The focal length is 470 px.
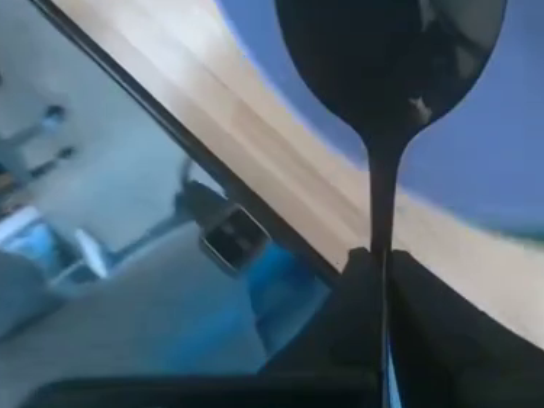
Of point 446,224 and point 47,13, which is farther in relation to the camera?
point 47,13

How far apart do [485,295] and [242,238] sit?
7.69 inches

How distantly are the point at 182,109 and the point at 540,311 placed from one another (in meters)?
0.30

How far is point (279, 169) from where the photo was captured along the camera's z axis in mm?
347

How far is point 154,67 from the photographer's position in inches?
14.98

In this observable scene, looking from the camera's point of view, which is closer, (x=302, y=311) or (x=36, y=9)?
(x=302, y=311)

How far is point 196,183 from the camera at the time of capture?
0.42m

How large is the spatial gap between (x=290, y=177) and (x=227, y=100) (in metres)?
0.07

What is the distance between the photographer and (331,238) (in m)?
0.36

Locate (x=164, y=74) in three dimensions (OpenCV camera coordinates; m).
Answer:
(-0.081, -0.100, 0.376)

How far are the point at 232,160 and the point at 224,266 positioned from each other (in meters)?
0.09

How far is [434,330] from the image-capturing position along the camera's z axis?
66mm

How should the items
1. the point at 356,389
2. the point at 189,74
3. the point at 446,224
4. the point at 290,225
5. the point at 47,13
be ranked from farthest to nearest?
1. the point at 47,13
2. the point at 290,225
3. the point at 189,74
4. the point at 446,224
5. the point at 356,389

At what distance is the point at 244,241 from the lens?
15.46 inches

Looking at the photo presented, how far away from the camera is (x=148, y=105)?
433 millimetres

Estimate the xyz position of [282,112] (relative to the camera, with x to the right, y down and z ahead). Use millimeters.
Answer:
(7, -58, 300)

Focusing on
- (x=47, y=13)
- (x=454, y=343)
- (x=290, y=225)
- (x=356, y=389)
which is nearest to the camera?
(x=356, y=389)

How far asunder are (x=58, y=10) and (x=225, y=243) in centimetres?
25.2

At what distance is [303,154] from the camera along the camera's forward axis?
1.028ft

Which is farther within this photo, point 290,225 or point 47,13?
point 47,13

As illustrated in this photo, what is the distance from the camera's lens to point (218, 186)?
409 millimetres

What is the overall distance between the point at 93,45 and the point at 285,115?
22.4 cm

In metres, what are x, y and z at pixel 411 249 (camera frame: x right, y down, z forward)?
(0.090, 0.029, 0.298)
